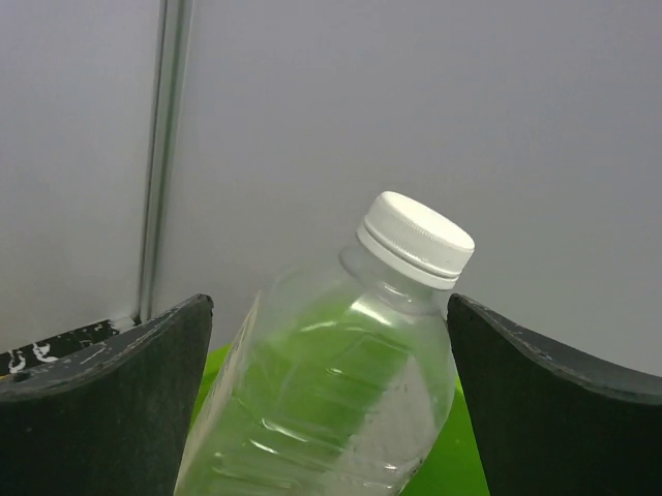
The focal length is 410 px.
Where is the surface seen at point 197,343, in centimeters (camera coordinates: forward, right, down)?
(13.1, -4.5, 3.0)

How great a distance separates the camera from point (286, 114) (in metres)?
0.478

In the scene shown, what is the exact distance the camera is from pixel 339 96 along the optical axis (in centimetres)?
42.6

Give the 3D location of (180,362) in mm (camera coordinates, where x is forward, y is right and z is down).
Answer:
(117, -45, 32)

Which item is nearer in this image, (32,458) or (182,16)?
(32,458)

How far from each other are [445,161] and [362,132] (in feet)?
0.317

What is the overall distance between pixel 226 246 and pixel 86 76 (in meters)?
0.287

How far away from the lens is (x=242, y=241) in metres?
0.585

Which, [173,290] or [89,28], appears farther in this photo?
[173,290]

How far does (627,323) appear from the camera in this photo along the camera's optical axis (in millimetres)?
303

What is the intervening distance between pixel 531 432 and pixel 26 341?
83.4cm

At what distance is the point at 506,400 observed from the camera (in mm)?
99

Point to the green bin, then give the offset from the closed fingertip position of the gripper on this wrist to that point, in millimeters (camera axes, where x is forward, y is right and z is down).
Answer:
(460, 465), offset (212, 115, 172)

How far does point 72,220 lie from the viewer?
624mm

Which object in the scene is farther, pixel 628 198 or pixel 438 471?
pixel 438 471

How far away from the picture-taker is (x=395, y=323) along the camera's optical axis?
13.9 centimetres

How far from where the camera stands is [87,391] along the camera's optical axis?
7.3 centimetres

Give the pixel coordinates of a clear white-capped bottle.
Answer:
(341, 403)

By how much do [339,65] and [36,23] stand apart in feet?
1.163
